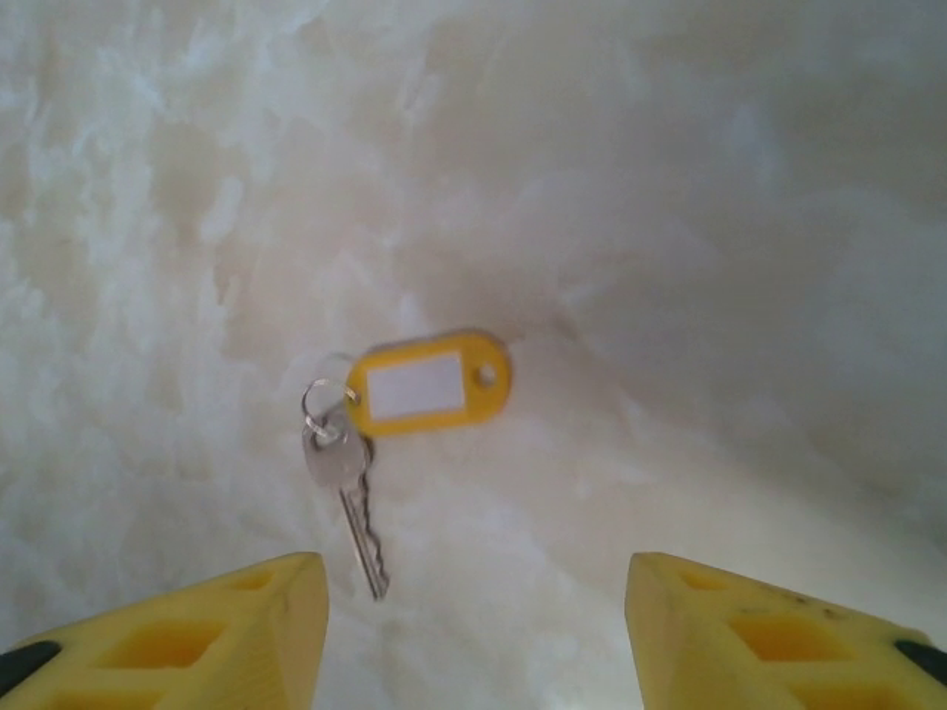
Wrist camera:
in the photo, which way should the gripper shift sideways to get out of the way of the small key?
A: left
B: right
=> B
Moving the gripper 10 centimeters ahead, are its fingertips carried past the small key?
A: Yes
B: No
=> A
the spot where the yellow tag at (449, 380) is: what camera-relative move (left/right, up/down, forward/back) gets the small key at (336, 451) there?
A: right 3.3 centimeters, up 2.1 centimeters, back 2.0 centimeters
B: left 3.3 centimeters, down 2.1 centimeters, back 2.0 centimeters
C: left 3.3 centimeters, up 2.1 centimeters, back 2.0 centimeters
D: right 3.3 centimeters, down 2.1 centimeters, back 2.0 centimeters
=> A
